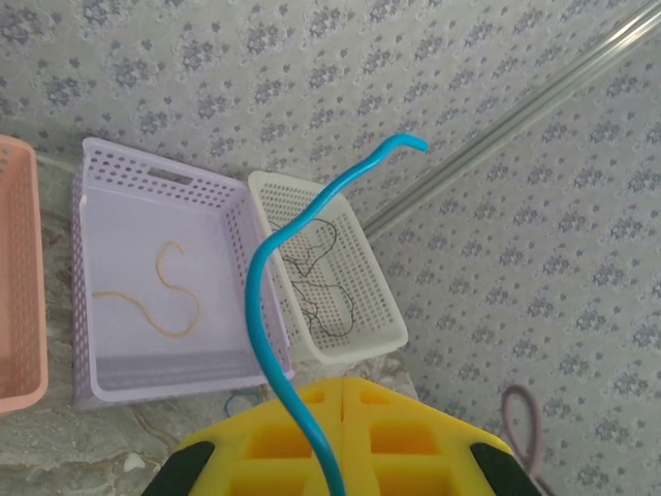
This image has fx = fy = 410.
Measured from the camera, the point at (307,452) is seven centimetres away.
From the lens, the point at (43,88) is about fifty centimetres away.
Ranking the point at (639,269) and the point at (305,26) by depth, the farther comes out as the point at (639,269).
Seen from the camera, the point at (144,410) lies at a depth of forty-seven centimetres.
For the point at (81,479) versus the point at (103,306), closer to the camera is the point at (81,479).
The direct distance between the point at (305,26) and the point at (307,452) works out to fifty-seven centimetres.
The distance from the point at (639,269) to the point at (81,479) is eighty-four centimetres.
